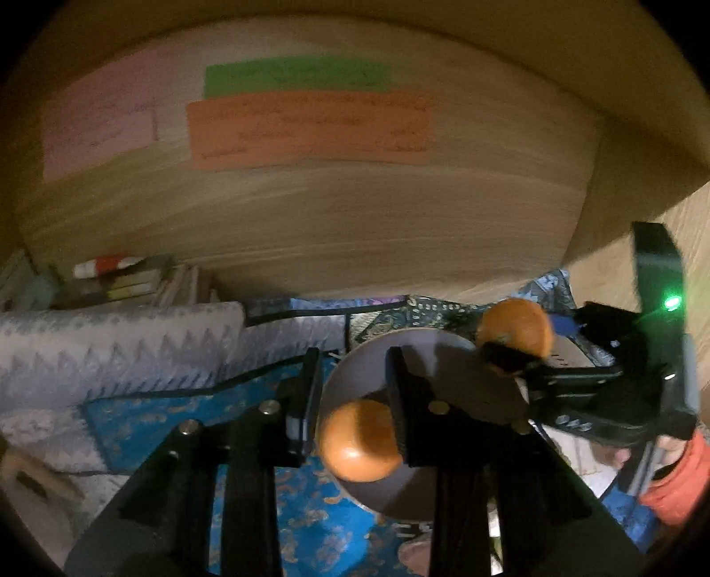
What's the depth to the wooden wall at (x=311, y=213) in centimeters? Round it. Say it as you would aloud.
Twenty-three centimetres.

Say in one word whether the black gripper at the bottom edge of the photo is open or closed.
Open

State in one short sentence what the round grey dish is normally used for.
It is normally used for holding or serving food.

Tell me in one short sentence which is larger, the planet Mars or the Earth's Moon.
Mars is larger than the Earth's Moon.

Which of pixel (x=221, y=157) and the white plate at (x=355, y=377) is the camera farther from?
The white plate at (x=355, y=377).

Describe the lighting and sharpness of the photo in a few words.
Dim and slightly blurry.

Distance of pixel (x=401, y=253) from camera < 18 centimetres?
No.

